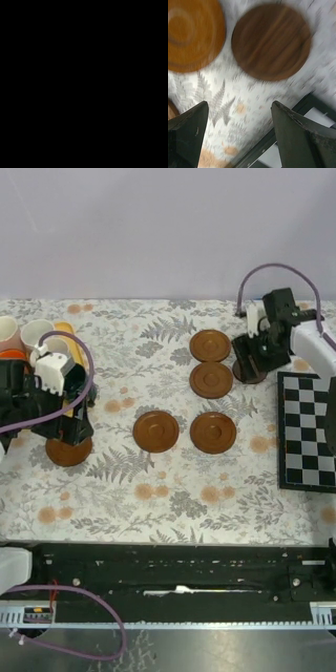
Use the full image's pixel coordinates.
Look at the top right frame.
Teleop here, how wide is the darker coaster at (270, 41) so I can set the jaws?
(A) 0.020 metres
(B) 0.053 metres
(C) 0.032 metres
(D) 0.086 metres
D
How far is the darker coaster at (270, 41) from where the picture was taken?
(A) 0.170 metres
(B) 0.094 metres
A
